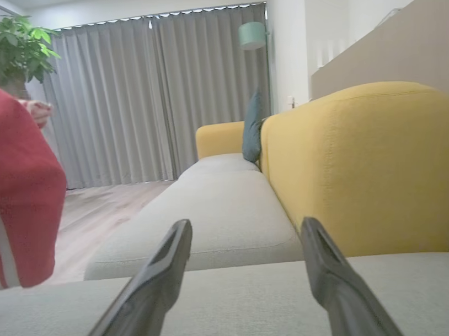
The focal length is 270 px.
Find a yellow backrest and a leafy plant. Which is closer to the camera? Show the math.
Yellow backrest: pixel (361, 157), depth ≈ 54.0 cm
Leafy plant: pixel (11, 47), depth ≈ 261.5 cm
Comparison: 54.0 < 261.5
Answer: yellow backrest
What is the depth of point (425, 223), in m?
0.577
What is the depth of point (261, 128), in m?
1.872
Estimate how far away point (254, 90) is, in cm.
356.7
